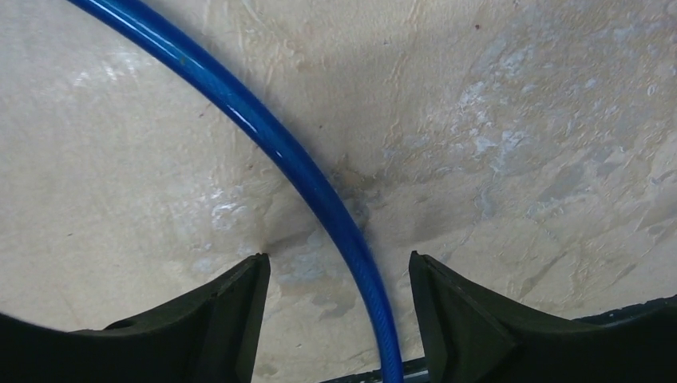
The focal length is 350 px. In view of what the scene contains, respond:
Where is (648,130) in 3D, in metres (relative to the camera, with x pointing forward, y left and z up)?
(0.144, -0.128, 0.028)

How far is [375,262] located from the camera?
6.53 inches

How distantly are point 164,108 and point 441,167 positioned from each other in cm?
10.9

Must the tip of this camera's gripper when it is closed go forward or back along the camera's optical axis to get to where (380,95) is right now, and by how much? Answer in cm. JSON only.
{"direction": "back", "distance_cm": 2.0}

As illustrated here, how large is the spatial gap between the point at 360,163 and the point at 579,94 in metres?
0.090

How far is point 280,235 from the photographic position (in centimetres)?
15.4

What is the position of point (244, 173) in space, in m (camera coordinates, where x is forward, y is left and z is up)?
(0.139, 0.040, 0.009)

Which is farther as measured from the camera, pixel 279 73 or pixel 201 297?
pixel 279 73

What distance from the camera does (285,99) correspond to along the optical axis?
0.126m

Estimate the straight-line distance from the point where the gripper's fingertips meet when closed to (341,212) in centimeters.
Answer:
2.0

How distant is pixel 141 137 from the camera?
12.8 centimetres

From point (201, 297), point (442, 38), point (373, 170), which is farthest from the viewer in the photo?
point (373, 170)

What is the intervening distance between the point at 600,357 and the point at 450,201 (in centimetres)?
11.1

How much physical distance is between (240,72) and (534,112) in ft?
0.371

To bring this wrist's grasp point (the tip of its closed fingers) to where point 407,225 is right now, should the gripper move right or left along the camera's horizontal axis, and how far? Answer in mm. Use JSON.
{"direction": "right", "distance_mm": 30}

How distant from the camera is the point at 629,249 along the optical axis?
0.577ft

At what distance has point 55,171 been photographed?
0.132m

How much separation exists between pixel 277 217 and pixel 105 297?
3.72 inches

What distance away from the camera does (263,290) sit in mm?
135

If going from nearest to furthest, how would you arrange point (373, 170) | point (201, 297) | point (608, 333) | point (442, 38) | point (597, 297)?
1. point (608, 333)
2. point (201, 297)
3. point (442, 38)
4. point (373, 170)
5. point (597, 297)

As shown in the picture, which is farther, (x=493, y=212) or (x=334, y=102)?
(x=493, y=212)

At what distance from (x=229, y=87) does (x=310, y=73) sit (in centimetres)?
2.8

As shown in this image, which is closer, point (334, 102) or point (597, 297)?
point (334, 102)

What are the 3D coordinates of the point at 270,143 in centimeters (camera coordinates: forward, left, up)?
(12.6, 2.7, 1.9)

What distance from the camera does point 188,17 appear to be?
0.365ft

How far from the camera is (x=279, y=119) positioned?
12.9cm

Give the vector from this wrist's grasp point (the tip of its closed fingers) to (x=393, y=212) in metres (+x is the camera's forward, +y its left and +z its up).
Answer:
(0.005, -0.023, 0.019)
